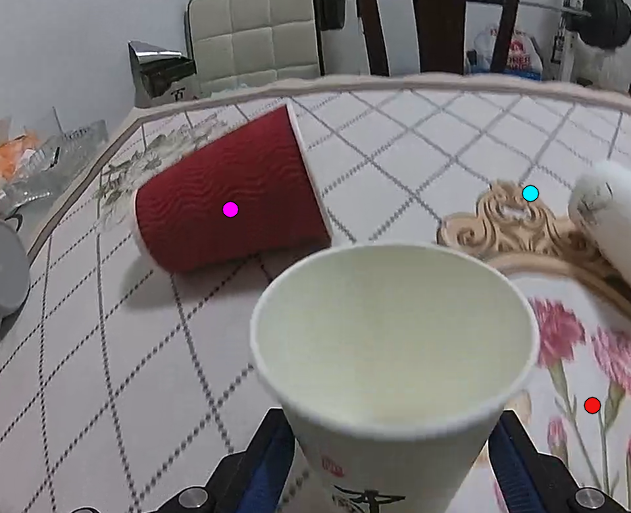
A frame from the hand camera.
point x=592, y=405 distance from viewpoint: 5.8 in
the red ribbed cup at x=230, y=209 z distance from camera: 8.3 in
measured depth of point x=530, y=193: 10.5 in
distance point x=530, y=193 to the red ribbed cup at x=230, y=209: 8.2 in
